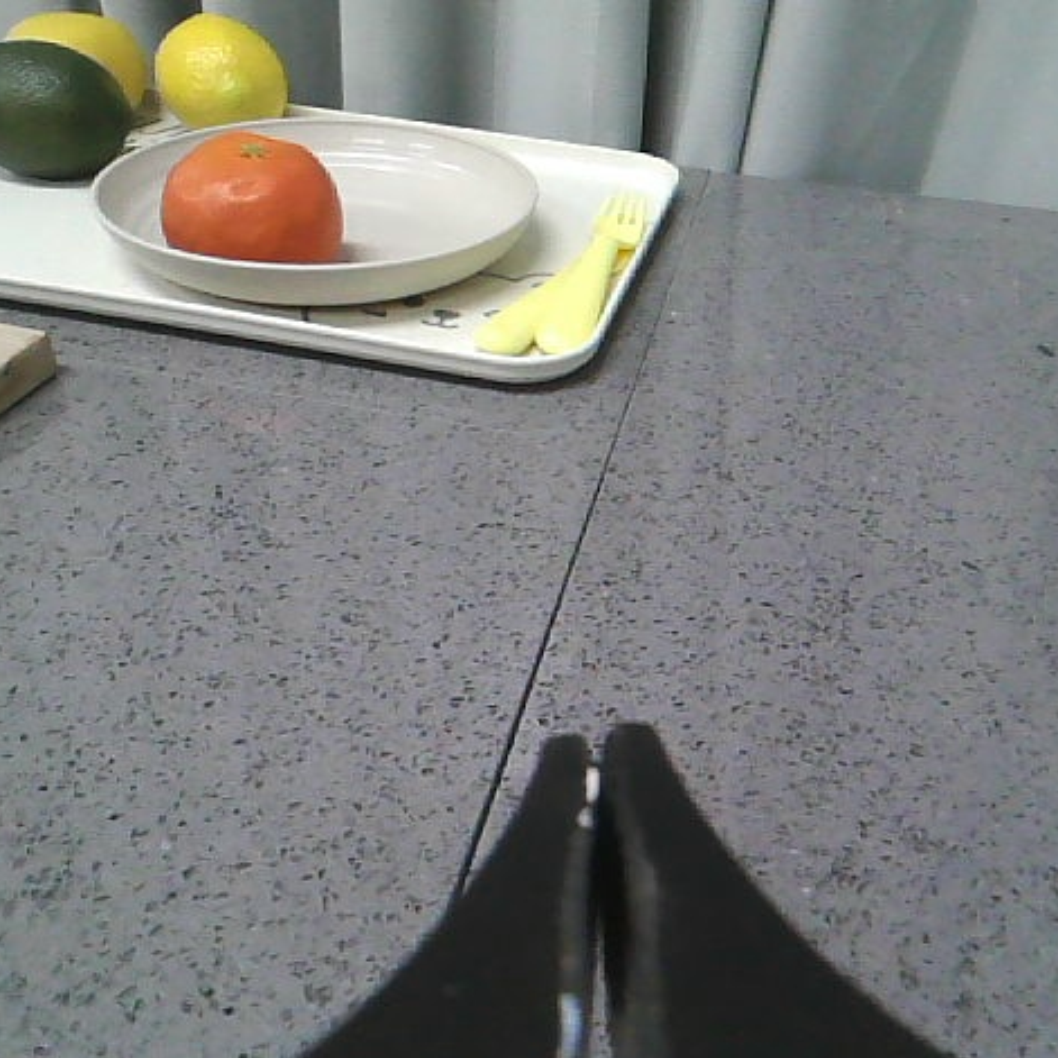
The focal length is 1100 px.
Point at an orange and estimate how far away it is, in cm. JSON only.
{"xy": [248, 196], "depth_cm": 44.0}
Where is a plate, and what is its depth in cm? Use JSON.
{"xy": [436, 203], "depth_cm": 57.4}
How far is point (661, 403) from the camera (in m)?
0.43
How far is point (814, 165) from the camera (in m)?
0.67
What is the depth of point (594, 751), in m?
0.27
